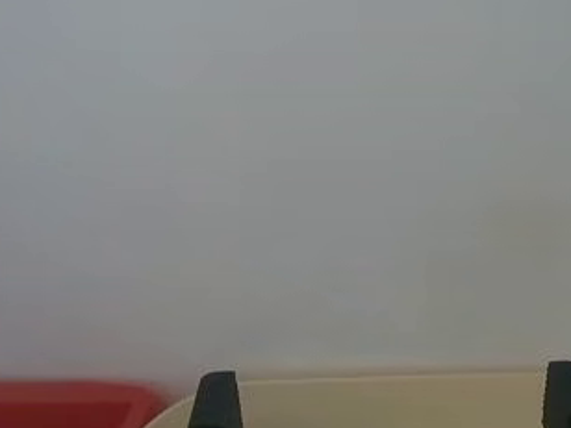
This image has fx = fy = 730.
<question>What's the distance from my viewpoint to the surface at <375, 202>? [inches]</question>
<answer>Roughly 12.5 in.</answer>
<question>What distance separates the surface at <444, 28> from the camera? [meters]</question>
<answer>Roughly 0.264 m.</answer>
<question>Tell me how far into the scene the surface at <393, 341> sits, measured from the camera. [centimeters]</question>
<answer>The surface at <393, 341> sits about 35.9 cm away.</answer>
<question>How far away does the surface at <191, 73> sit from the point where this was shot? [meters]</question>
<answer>0.309 m.</answer>
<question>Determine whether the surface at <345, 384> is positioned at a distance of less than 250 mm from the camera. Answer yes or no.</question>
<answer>No.</answer>
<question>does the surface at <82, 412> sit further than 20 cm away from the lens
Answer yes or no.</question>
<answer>Yes.</answer>
